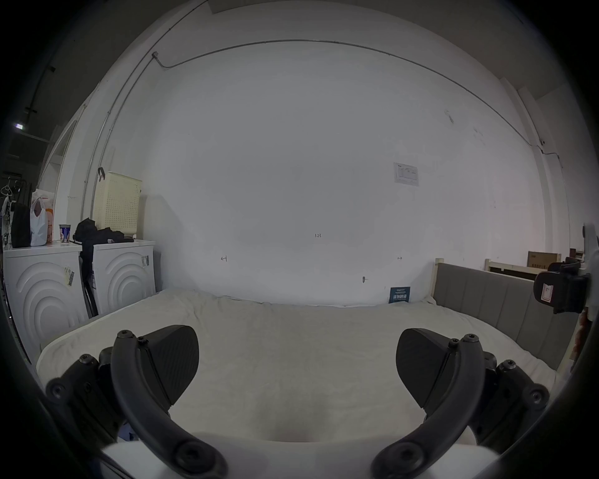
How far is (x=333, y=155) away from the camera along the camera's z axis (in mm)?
1145

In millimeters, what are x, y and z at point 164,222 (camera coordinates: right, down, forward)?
(-1122, -148, 1190)

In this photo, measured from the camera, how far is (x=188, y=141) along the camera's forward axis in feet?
3.823

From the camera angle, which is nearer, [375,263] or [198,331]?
[198,331]

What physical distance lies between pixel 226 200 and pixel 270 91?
1.006 m

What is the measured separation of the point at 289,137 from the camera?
1146mm

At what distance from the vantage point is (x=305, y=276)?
1.163 meters

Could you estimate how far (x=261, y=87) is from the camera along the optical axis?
1.135 m

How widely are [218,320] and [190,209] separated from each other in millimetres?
877

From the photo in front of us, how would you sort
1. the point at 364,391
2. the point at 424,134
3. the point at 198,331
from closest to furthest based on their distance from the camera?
the point at 364,391 → the point at 198,331 → the point at 424,134

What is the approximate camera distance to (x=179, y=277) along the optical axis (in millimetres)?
1191

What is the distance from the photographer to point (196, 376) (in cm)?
37.0

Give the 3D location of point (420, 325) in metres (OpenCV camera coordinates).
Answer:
(0.641, 0.450, 0.731)

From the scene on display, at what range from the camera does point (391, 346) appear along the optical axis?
0.593m

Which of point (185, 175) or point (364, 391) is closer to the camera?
point (364, 391)

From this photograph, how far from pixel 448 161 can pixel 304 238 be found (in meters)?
1.475

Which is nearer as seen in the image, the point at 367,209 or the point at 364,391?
the point at 364,391

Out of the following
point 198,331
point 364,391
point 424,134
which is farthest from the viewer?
point 424,134

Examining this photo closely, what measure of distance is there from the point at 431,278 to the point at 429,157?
0.995 metres

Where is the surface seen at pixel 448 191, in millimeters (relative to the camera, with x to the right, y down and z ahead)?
(1262, -418, 1130)

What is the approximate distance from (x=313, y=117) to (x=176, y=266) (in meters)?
1.576

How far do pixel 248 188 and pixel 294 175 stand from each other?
0.327 m

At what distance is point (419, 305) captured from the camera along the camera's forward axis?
100.8 centimetres
